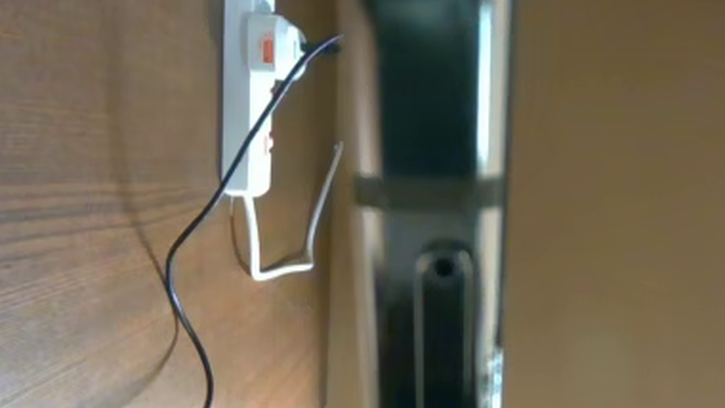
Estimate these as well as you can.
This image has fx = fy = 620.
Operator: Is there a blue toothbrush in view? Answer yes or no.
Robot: no
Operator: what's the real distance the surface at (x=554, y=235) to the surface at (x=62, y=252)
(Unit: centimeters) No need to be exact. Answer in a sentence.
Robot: A straight line from the surface at (x=554, y=235) to the surface at (x=62, y=252) would be 67 centimetres long.
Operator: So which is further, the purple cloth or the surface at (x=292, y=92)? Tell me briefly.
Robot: I can't spot any purple cloth.
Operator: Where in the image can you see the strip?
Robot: (x=248, y=65)
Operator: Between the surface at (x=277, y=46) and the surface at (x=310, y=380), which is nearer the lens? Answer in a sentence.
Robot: Weighing the surface at (x=310, y=380) against the surface at (x=277, y=46) for camera distance, the nearer is the surface at (x=277, y=46).
